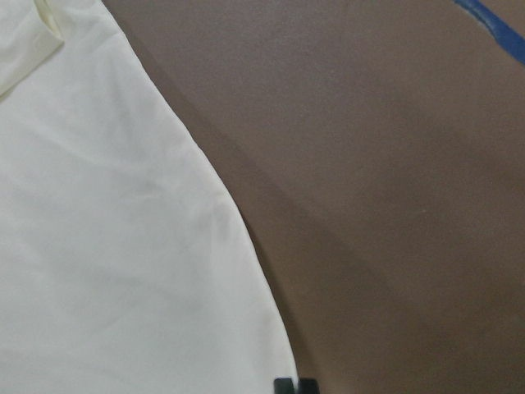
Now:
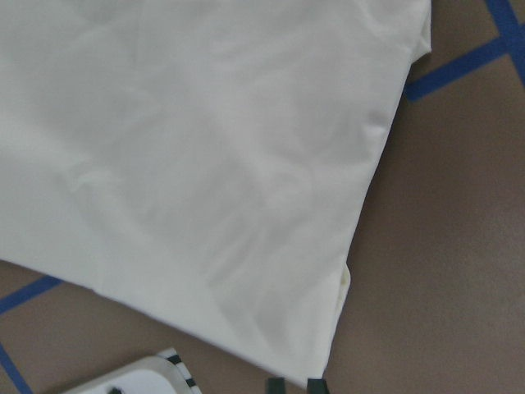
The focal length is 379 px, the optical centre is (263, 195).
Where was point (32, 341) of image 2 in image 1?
out of view
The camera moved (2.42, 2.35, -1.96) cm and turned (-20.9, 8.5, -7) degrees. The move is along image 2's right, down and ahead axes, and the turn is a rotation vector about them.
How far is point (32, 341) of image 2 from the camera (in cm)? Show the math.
In image 1: out of view, so can't triangulate
Depth ≈ 30.2 cm
